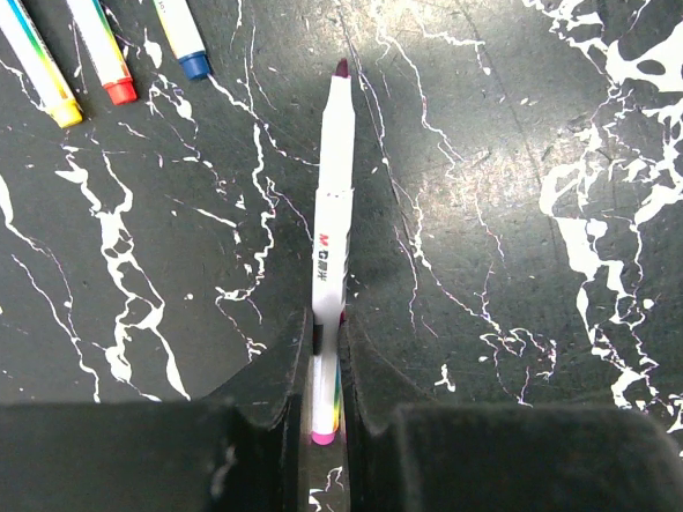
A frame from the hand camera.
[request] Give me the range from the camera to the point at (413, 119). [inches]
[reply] It's roughly 6.7 in from the lens.
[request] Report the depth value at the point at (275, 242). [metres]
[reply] It's 0.192 m away.
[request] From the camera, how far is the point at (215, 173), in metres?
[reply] Its depth is about 0.182 m.
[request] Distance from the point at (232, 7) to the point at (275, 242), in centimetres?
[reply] Just about 8.9 cm.
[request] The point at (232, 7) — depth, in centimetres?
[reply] I'd say 15.9 cm.
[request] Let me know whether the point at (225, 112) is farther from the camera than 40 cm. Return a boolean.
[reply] false
